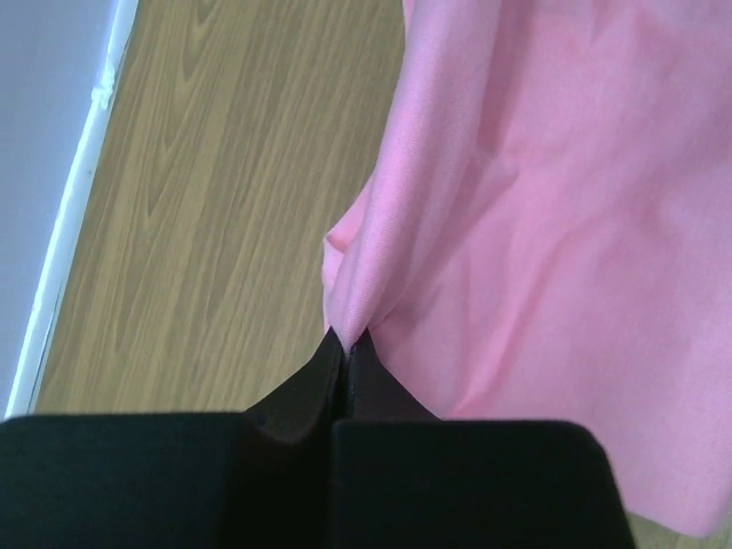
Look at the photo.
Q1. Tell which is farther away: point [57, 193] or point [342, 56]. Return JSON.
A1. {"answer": "point [57, 193]"}

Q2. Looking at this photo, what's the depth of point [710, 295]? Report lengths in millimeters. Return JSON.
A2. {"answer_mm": 153}

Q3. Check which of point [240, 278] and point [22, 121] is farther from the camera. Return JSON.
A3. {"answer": "point [22, 121]"}

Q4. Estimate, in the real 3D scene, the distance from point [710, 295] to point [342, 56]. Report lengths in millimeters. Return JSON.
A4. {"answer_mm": 201}

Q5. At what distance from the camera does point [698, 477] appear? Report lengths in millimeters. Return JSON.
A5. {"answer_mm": 147}

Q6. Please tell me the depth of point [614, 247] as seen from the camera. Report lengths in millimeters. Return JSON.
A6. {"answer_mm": 163}

